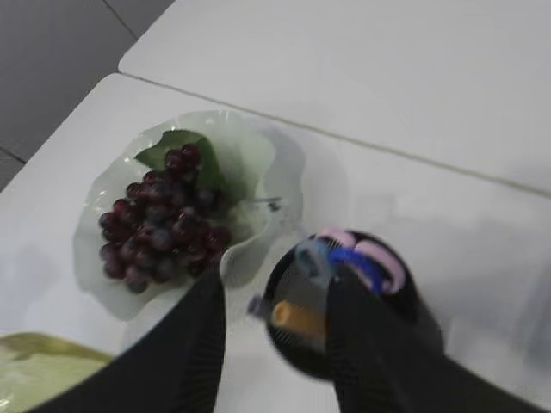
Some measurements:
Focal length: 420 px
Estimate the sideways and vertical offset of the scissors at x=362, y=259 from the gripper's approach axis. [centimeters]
Go 4.4 centimeters right and 4.3 centimeters down.

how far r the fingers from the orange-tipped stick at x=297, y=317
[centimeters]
Around 9.4 centimeters to the orange-tipped stick at x=297, y=317.

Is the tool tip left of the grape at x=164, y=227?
nope

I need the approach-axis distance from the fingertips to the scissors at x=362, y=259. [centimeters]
Roughly 7.3 centimeters ahead of the tips.

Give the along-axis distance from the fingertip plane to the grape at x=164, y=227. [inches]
8.5 inches from the fingertips.

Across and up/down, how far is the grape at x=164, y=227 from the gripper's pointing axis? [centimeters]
Move 8.8 centimeters left and 10.4 centimeters down.

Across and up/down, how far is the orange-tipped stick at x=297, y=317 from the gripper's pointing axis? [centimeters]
Move 1.3 centimeters right and 6.9 centimeters down.

